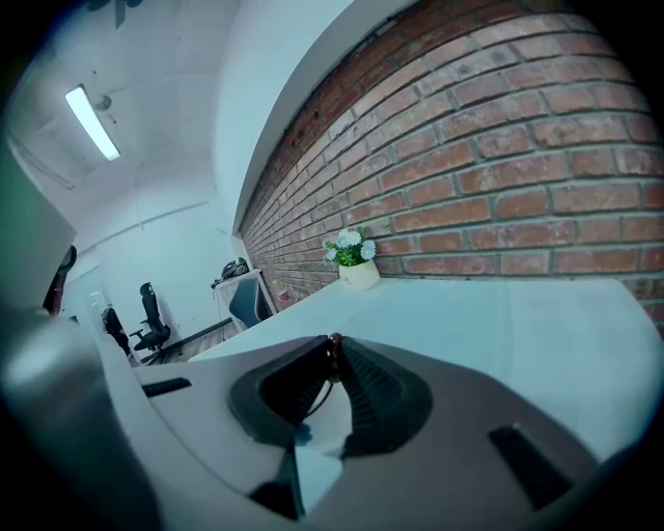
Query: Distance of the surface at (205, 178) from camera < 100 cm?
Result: Nope
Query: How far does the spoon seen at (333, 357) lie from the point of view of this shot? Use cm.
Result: Approx. 10.1 cm
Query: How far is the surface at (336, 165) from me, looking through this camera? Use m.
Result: Approx. 0.469 m
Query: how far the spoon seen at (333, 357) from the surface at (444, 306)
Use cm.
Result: Approx. 28.0 cm
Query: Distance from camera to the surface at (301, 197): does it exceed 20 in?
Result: Yep
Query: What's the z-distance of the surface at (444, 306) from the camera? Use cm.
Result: Approx. 27.0 cm
